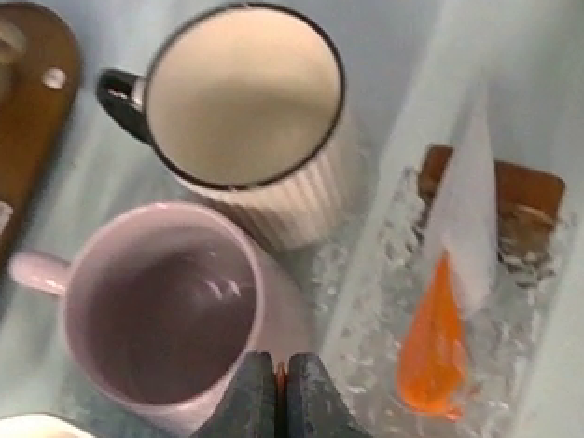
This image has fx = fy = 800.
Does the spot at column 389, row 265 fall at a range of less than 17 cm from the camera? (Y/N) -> N.
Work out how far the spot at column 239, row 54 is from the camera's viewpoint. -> Roughly 37.2 cm.
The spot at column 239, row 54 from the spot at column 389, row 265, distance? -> Roughly 12.5 cm.
